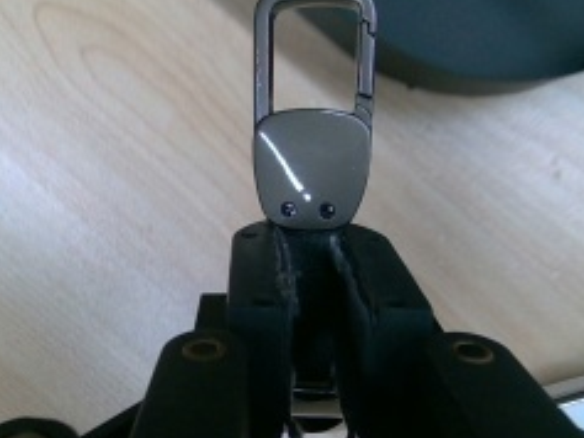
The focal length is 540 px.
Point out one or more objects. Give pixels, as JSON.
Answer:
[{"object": "metal key clip", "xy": [309, 139]}]

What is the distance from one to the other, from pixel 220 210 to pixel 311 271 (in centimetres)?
9.3

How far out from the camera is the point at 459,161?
18.9 centimetres

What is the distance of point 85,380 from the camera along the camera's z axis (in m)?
0.19

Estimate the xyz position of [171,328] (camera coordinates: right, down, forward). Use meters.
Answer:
(-0.044, 0.040, 0.189)

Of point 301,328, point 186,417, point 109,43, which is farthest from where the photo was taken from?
point 109,43

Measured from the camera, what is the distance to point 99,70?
18.4 cm

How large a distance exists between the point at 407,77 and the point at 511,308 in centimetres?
8.9

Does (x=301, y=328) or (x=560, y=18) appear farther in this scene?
(x=560, y=18)

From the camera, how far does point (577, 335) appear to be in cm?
19.4

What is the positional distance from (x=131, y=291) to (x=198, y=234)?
32 mm

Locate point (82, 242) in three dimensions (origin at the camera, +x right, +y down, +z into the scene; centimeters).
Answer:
(-7.5, 0.8, 18.7)

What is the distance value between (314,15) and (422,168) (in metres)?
0.06

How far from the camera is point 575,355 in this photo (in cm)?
19.4

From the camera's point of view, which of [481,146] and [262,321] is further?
[481,146]

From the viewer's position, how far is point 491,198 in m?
0.19

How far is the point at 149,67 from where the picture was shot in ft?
0.61

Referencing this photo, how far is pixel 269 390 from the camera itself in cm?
7.8
